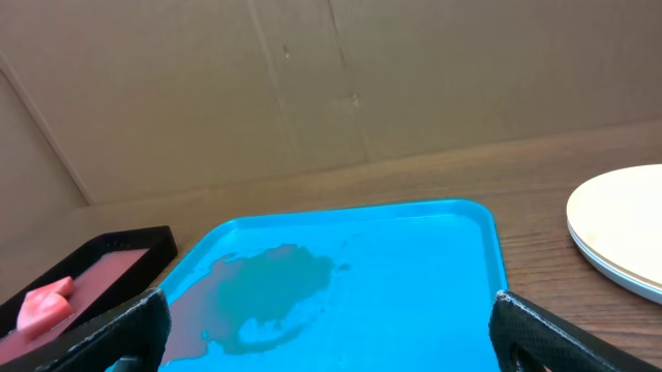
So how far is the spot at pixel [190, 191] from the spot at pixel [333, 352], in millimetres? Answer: 621
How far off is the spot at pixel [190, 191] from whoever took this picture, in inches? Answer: 31.5
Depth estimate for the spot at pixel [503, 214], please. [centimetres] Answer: 39.4
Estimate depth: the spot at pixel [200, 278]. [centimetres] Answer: 45.5
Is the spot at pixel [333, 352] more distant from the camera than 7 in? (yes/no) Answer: yes
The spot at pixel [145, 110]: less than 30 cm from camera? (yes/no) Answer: no
